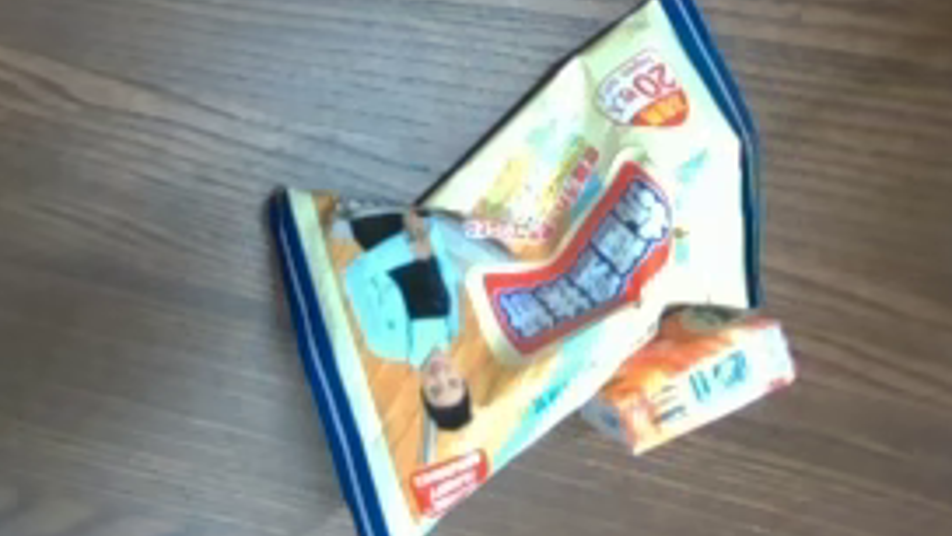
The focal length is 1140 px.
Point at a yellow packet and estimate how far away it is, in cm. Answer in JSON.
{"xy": [481, 296], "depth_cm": 42.0}
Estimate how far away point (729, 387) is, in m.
0.429
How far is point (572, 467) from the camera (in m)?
0.471
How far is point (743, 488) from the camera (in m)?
0.483
